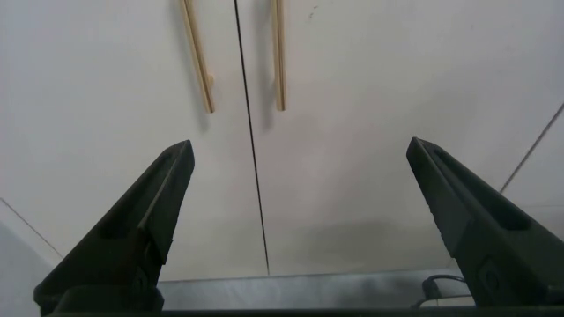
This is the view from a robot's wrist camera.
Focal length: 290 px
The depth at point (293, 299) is 705 millimeters.
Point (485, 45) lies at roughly 281 millimeters from the camera.
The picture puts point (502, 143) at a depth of 376 millimeters.
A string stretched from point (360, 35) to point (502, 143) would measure 264 millimeters.
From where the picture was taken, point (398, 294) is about 720 millimeters away.
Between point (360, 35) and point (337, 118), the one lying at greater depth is point (337, 118).
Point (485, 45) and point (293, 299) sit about 648 millimeters from each other.
